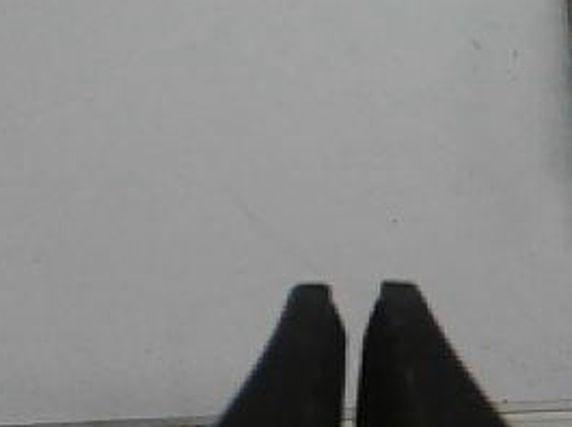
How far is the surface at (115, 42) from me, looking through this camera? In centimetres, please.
That's 32.5 cm.
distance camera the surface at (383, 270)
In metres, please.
About 0.304 m.
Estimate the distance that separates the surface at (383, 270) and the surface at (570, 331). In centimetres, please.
About 5.4 cm.
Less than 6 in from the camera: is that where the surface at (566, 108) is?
No.
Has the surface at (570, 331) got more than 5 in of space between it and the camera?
Yes.
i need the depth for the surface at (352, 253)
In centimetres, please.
Its depth is about 30.6 cm.
